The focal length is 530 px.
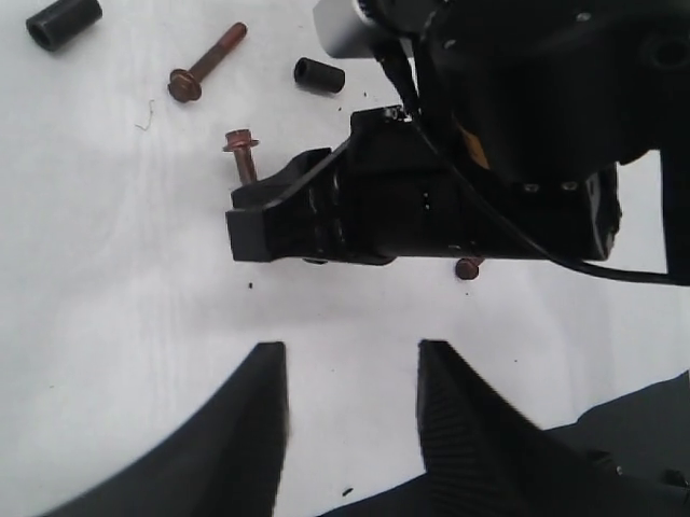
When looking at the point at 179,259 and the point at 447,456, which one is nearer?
the point at 447,456

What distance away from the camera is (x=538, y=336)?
0.519m

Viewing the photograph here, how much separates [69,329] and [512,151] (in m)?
0.222

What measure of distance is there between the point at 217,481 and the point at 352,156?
0.165 meters

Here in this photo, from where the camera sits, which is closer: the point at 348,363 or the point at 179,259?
the point at 179,259

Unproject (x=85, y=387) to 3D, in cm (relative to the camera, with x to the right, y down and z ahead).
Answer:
(-12.6, 7.4, 26.1)

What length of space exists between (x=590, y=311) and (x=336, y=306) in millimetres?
355

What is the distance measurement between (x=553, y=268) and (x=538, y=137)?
1.465 ft

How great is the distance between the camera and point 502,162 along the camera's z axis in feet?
0.522

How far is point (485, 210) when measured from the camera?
0.181 metres

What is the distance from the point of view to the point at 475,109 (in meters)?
0.151

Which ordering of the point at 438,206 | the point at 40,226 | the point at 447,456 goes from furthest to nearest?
1. the point at 40,226
2. the point at 438,206
3. the point at 447,456

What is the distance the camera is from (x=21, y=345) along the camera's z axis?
24.7 cm

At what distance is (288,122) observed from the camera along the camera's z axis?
0.365m

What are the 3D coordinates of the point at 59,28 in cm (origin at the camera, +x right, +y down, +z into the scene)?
(-14.2, -10.3, 26.7)

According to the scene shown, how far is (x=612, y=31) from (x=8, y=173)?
257 mm

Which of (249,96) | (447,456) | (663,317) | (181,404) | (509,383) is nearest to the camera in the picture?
(447,456)

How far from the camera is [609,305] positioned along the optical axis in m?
0.621

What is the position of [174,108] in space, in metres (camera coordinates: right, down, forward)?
(-0.100, -0.074, 0.313)

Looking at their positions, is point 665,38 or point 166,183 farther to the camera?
point 166,183

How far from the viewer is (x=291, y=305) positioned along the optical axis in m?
0.344

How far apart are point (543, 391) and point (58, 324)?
0.425 metres

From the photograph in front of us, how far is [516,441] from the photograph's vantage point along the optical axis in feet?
0.252
